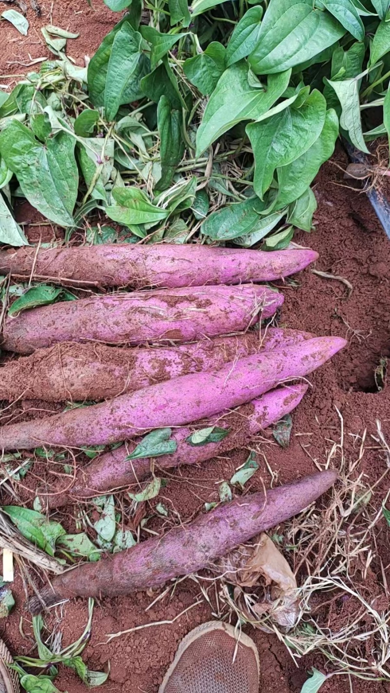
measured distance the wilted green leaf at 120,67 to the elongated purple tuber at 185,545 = 21.7 in.
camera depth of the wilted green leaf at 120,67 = 22.9 in.
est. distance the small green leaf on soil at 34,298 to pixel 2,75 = 12.7 in.
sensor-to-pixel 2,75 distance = 26.5 in.
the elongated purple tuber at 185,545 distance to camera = 21.8 in.
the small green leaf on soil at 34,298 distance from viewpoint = 23.7 in.
